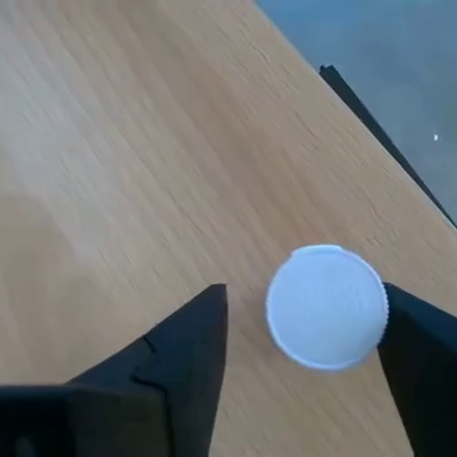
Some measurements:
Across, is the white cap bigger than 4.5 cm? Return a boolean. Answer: False
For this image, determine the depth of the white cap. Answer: 8.7 cm.
